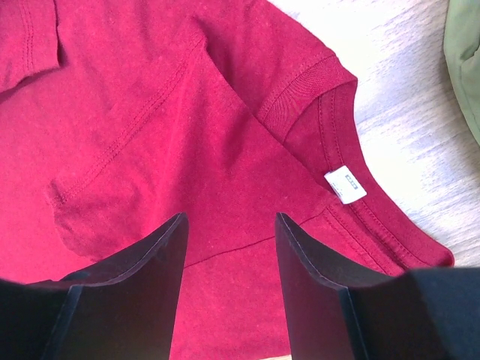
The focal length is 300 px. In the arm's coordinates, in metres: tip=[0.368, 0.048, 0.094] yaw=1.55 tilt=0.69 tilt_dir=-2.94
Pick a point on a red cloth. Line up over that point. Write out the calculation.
Red cloth: pixel (207, 109)
Going straight down, the gripper lands at: (251, 188)
Offset right in the picture ≈ -0.031 m
Offset up in the picture ≈ 0.058 m
Picture right, in the arm's axes = (cos(yaw), sin(yaw)) = (cos(1.55), sin(1.55)) = (0.021, 1.000)
Picture up, in the arm's axes = (-sin(yaw), cos(yaw)) = (-1.000, 0.021)
Move = offset right × picture right + offset up × picture up = -0.031 × (0.021, 1.000) + 0.058 × (-1.000, 0.021) = (-0.059, -0.030) m
Target = tip + move = (0.368, 0.048) + (-0.059, -0.030) = (0.309, 0.018) m
Distance to move = √((-0.059)² + (-0.030)²) = 0.066 m
Lined up before moving (within 0.02 m)? 0.066 ≥ 0.02, so no
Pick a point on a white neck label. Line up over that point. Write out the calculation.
White neck label: pixel (340, 179)
Going straight down, the gripper lands at: (251, 188)
Offset right in the picture ≈ 0.063 m
Offset up in the picture ≈ 0.008 m
Picture right, in the arm's axes = (cos(yaw), sin(yaw)) = (cos(1.55), sin(1.55)) = (0.021, 1.000)
Picture up, in the arm's axes = (-sin(yaw), cos(yaw)) = (-1.000, 0.021)
Move = offset right × picture right + offset up × picture up = 0.063 × (0.021, 1.000) + 0.008 × (-1.000, 0.021) = (-0.007, 0.063) m
Target = tip + move = (0.368, 0.048) + (-0.007, 0.063) = (0.361, 0.111) m
Distance to move = √((-0.007)² + 0.063²) = 0.063 m
Lined up before moving (within 0.02 m)? 0.063 ≥ 0.02, so no
